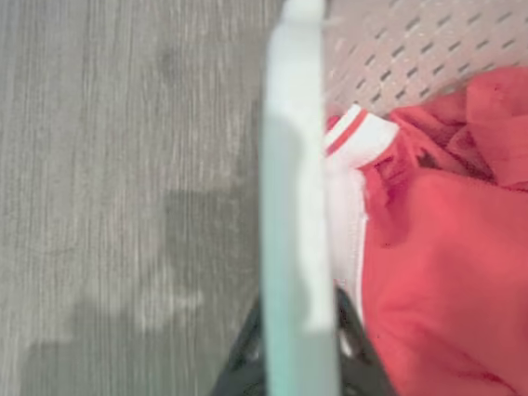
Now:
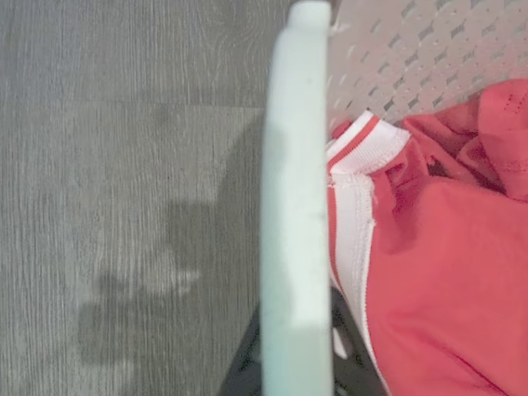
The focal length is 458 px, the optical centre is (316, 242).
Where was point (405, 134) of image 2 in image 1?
moved
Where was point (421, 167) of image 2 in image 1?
moved
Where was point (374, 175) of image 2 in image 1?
moved
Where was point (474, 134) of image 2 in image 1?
moved
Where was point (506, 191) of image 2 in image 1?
moved
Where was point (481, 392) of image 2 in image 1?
moved
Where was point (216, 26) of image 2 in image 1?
[240, 280]
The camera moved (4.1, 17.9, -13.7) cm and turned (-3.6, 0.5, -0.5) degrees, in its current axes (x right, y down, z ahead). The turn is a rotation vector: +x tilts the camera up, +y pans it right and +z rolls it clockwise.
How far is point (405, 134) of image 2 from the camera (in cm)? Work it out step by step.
Same point in image 1: it moved, so can't triangulate
Depth ≈ 18.1 cm
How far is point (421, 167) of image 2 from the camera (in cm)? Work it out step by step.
Same point in image 1: it moved, so can't triangulate
Depth ≈ 18.3 cm
